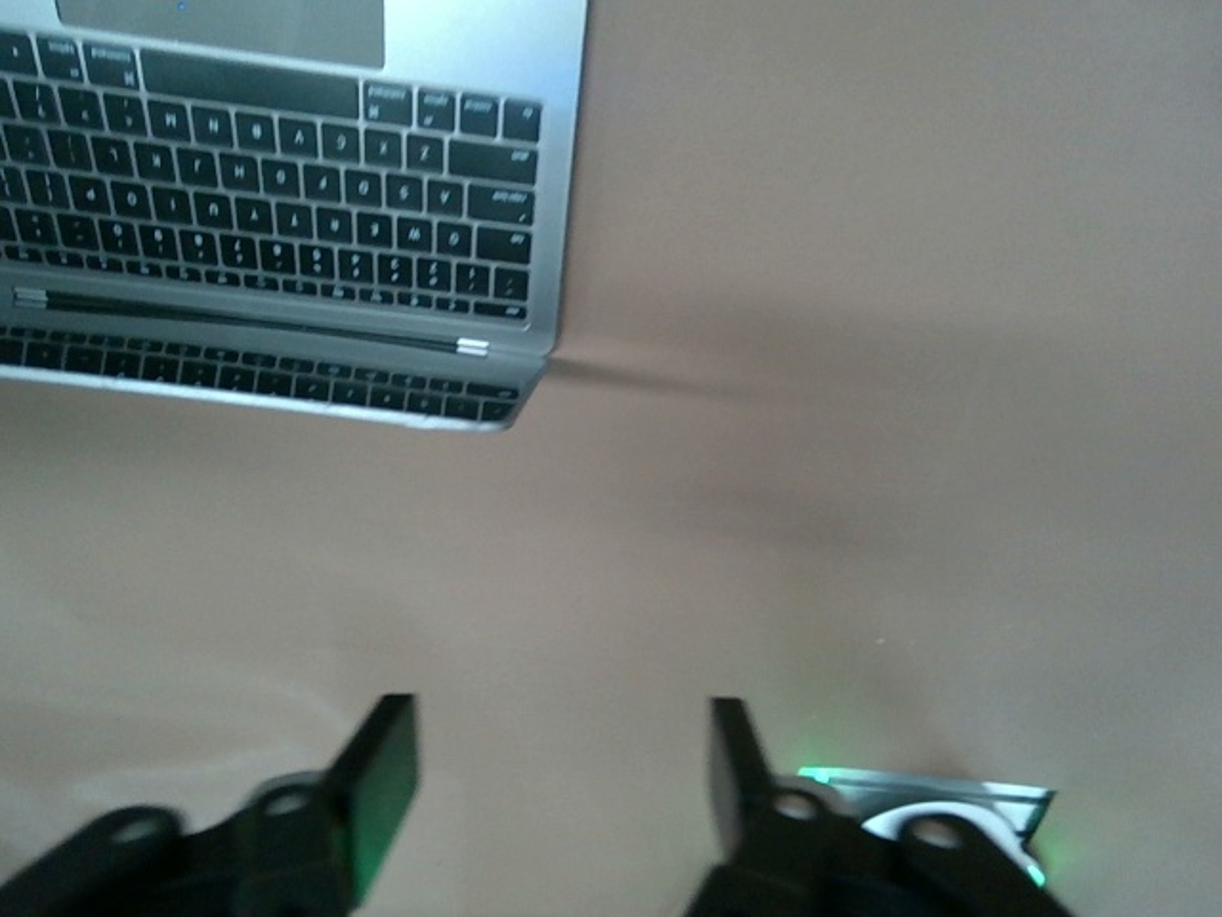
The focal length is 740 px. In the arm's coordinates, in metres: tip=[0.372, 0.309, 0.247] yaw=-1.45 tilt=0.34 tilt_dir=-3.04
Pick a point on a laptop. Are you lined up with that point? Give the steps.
Laptop: pixel (287, 205)
Spot straight below the gripper: (592, 364)
Error right in the image: about -0.142 m
Error up in the image: about 0.084 m
Image right, in the arm's axes = (cos(yaw), sin(yaw)) = (cos(-1.45), sin(-1.45)) = (0.121, -0.993)
Image up, in the arm's axes = (-sin(yaw), cos(yaw)) = (0.993, 0.121)
Move = error right * image right + error up * image up = -0.142 * (0.121, -0.993) + 0.084 * (0.993, 0.121) = (0.066, 0.151) m
Target = tip + move = (0.372, 0.309) + (0.066, 0.151) = (0.438, 0.460) m
Distance to move = sqrt(0.066^2 + 0.151^2) = 0.165 m
Lined up (within 0.02 m)? 0.165 >= 0.02, so no
